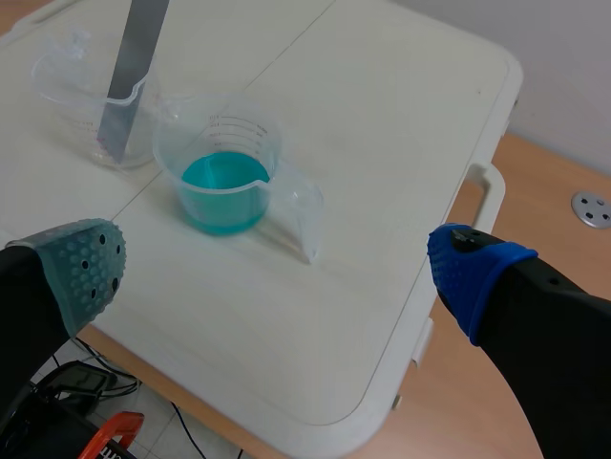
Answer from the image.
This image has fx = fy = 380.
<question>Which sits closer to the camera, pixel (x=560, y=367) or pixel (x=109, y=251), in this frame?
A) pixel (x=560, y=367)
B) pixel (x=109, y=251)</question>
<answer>A</answer>
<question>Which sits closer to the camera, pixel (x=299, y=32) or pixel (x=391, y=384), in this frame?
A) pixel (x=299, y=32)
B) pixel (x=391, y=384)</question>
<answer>B</answer>
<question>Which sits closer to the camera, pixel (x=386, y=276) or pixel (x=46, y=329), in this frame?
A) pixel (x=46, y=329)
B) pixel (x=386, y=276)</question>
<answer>A</answer>
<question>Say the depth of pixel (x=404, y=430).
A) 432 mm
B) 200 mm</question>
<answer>A</answer>
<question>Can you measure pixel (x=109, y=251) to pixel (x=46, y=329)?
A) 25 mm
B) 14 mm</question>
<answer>A</answer>
